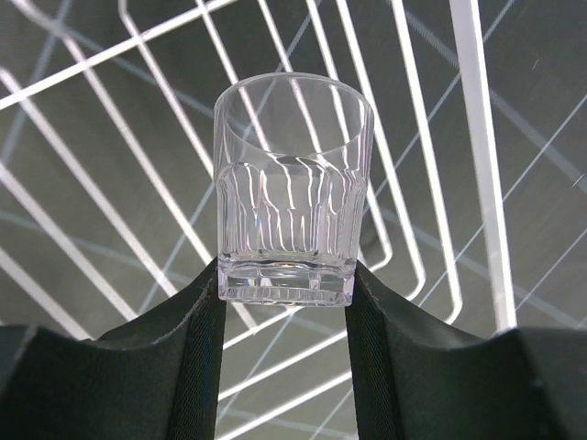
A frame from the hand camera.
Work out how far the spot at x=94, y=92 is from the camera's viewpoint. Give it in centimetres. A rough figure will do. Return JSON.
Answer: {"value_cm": 19}
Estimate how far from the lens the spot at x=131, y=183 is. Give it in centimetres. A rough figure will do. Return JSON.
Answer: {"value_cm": 21}
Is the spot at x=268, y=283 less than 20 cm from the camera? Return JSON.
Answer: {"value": true}
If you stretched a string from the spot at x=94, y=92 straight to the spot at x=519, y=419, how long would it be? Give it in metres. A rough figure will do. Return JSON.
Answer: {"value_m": 0.22}
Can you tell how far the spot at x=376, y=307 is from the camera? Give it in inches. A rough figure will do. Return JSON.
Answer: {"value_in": 4}
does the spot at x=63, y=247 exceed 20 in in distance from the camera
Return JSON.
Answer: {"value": false}
